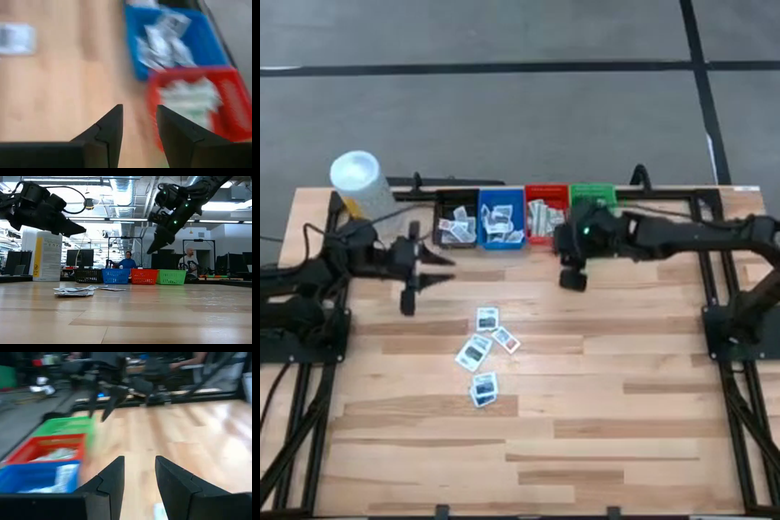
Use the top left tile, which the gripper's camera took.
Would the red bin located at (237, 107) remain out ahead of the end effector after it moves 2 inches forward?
Yes
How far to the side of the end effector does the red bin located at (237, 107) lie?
Right by 16.3 centimetres
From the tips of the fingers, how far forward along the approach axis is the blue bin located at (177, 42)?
18.7 centimetres
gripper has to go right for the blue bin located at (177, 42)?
Yes
